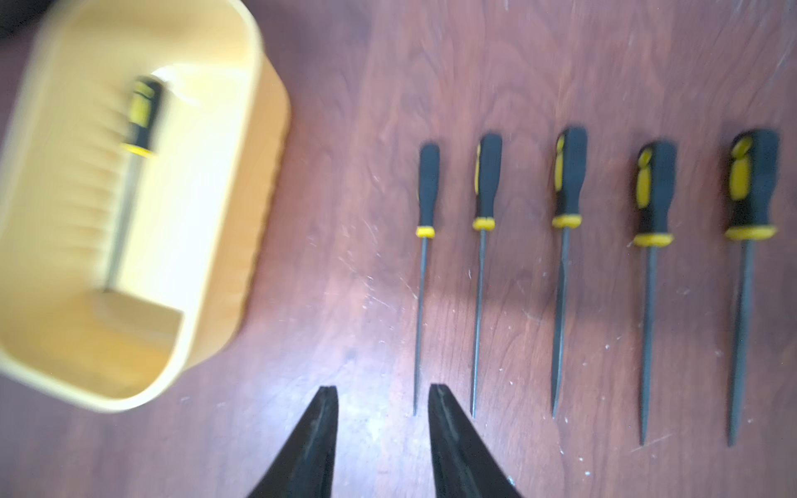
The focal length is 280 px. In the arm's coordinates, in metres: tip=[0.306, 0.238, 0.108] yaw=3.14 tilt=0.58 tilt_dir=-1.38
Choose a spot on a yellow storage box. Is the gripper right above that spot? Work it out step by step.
Yellow storage box: at (276, 129)
Where the gripper would land: (406, 339)
Error right in the picture ≈ -0.095 m
Error up in the picture ≈ 0.141 m
Picture right, in the arm's axes = (cos(yaw), sin(yaw)) = (cos(3.14), sin(3.14)) = (-1.000, 0.002)
Picture up, in the arm's axes = (-sin(yaw), cos(yaw)) = (-0.002, -1.000)
Move = error right · picture right + error up · picture up = -0.095 · (-1.000, 0.002) + 0.141 · (-0.002, -1.000) = (0.095, -0.141) m
Goal = tip + move = (0.306, 0.238) + (0.095, -0.141) = (0.401, 0.097) m
Distance to move = √(0.095² + (-0.141)²) = 0.170 m
Lined up (within 0.02 m)? 0.170 ≥ 0.02, so no
